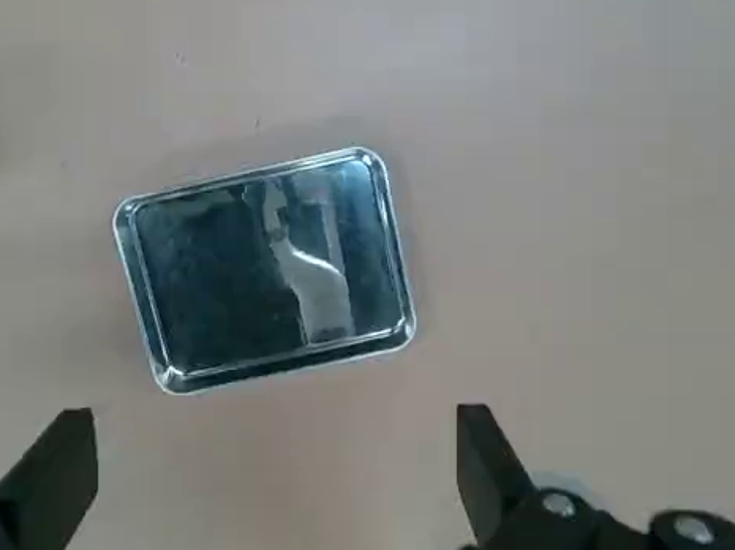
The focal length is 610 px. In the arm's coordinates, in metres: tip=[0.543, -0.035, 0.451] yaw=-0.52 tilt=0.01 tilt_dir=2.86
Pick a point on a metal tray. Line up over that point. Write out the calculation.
Metal tray: pixel (266, 271)
Where the gripper would land: (311, 198)
Error right in the picture ≈ -0.045 m
Error up in the picture ≈ -0.071 m
Picture right, in the arm's axes = (cos(yaw), sin(yaw)) = (cos(-0.52), sin(-0.52)) = (0.868, -0.497)
Picture up, in the arm's axes = (-sin(yaw), cos(yaw)) = (0.497, 0.868)
Move = error right × picture right + error up × picture up = -0.045 × (0.868, -0.497) + (-0.071) × (0.497, 0.868) = (-0.074, -0.039) m
Goal = tip + move = (0.543, -0.035) + (-0.074, -0.039) = (0.469, -0.074) m
Length of the move = √((-0.074)² + (-0.039)²) = 0.084 m
Lined up before moving (within 0.02 m)? 0.084 ≥ 0.02, so no
